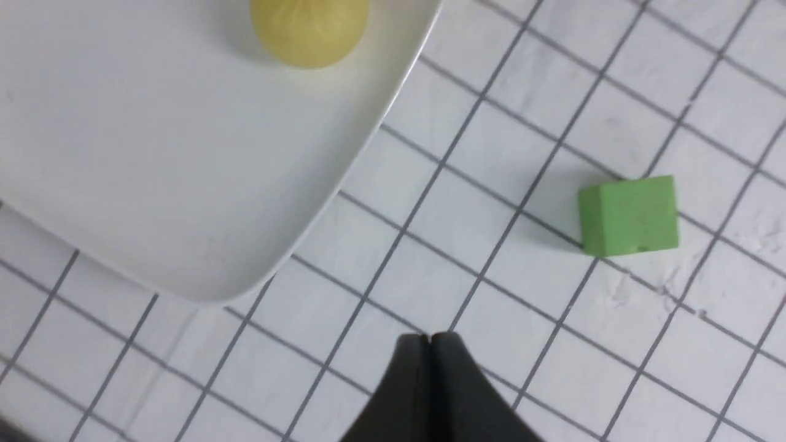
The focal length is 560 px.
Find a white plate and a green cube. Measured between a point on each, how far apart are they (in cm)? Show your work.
White plate: pixel (181, 145), depth: about 29.8 cm
Green cube: pixel (626, 207), depth: about 26.6 cm
Offset across the image: about 22.7 cm
Depth offset = 29.8 - 26.6 = 3.2 cm
Straight-line distance = sqrt(offset across the image^2 + depth offset^2) = sqrt(22.7^2 + 3.2^2) = 22.9 cm
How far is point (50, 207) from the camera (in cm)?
29.8
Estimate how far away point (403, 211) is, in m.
0.305
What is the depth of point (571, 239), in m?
0.302
